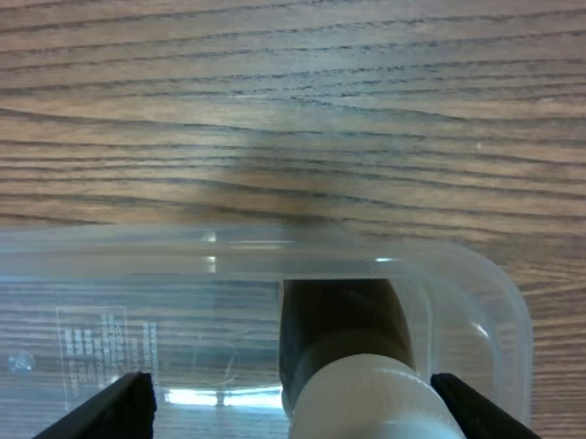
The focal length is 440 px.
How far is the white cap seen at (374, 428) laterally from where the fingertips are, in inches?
Right by 0.6 inches
